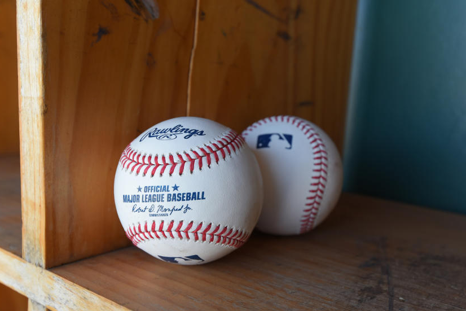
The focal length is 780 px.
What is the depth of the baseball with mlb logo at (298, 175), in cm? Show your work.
Endpoints: (292, 116), (292, 235)
Real span: about 6.2 cm
Span in the image = 235 - 116 = 119 px
Distance = focal length * real span / span in the image = 780 * 6.2 / 119 = 40.6 cm
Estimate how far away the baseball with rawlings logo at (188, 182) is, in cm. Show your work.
Endpoints: (113, 190), (262, 190)
Real span: about 6.7 cm
Span in the image = 262 - 113 = 149 px
Distance = focal length * real span / span in the image = 780 * 6.7 / 149 = 35.1 cm
